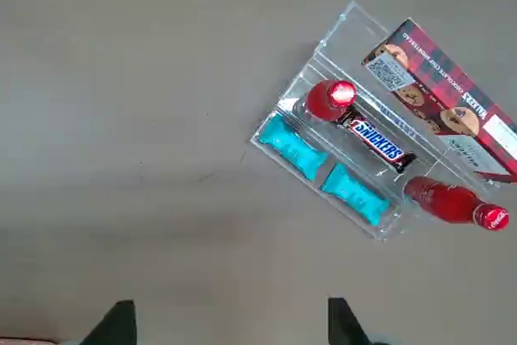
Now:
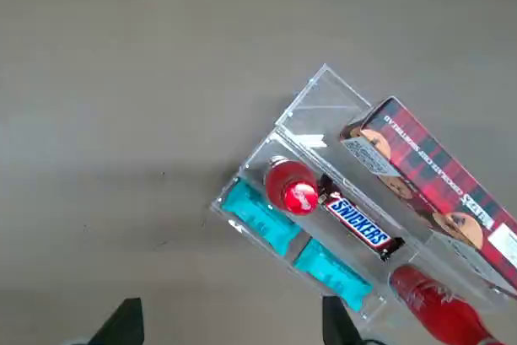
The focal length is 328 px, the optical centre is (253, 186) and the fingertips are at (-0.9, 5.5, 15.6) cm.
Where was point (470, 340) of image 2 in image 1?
[469, 209]
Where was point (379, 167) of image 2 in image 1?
[397, 80]
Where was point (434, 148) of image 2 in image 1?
[441, 57]
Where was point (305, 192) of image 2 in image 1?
[345, 96]
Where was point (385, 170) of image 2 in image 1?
[403, 81]
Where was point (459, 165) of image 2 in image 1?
[460, 70]
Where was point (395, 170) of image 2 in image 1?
[411, 77]
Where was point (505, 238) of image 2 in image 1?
[496, 125]
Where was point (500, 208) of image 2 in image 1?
[492, 103]
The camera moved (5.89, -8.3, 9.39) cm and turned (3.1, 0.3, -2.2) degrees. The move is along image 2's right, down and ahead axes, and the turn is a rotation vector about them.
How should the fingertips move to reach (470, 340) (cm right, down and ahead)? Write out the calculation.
Match in image 1: (469, 209)
Lens distortion: small
Without the rotation = (469, 209) rotated by (-3.1, -0.3, 2.2) degrees = (466, 235)
Disparity in y = 235 - 340 = -105 px
Pixels from centre = 235 - 186 = 49 px
Depth = (focal length * move down - pixels from centre * move ahead) / disparity = (328 * (-8.3) - 49 * 9.39) / (-105) = (-2722.4 - 460.11) / (-105) = -3182.51 / (-105) = 30.3 cm
Right of the camera ~ 20.3 cm
Down from the camera ~ 14.4 cm
Offset = (right, down, depth) - fingertips = (20.3, 14.4, 30.3) - (-0.9, 5.5, 15.6) = (21.2, 8.9, 14.7) cm
Between the fingers? no
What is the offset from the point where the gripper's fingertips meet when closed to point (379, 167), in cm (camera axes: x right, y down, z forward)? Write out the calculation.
Match in image 1: (397, 80)
Lens distortion: small
Without the rotation = (397, 80) rotated by (-3.1, -0.3, 2.2) degrees = (396, 105)
Disparity in y = 105 - 167 = -62 px
Pixels from centre = 105 - 186 = -81 px
Depth = (focal length * move down - pixels from centre * move ahead) / disparity = (328 * (-8.3) - (-81) * 9.39) / (-62) = (-2722.4 - (-760.59)) / (-62) = -1961.81 / (-62) = 31.6 cm
Right of the camera = (x - centre x) * depth / focal length = (379 - 253) * 31.6 / 328 = 12.1 cm
Down from the camera = (y - centre y) * depth / focal length = (167 - 186) * 31.6 / 328 = -1.8 cm
Offset = (right, down, depth) - fingertips = (12.1, -1.8, 31.6) - (-0.9, 5.5, 15.6) = (13.0, -7.3, 16.0) cm
Between the fingers? no
